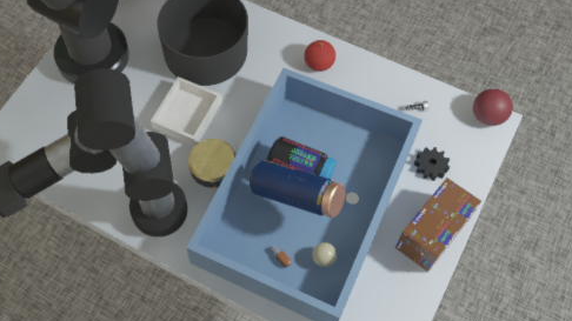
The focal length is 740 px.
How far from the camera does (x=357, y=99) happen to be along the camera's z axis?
1.313 m

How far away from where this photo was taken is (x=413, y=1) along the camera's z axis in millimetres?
2374

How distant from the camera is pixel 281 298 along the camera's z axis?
117.9 centimetres

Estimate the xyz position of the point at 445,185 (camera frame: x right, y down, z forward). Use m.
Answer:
(0.258, 0.040, 1.245)

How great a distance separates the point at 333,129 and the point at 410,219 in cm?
21.1

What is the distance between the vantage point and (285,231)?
1273mm

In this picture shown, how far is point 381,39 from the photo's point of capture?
7.559 feet

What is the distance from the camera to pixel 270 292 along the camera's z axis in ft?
3.871

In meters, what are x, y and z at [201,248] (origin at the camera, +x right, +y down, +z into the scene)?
(-0.134, 0.141, 1.176)

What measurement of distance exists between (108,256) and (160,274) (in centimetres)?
15.0

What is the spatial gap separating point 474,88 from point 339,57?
2.973 ft

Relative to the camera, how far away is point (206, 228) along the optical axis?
1.201 m

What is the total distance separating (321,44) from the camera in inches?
54.19

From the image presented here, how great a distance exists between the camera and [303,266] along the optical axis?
4.086ft

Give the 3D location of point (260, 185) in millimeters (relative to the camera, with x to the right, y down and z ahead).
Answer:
(-42, 40, 1212)
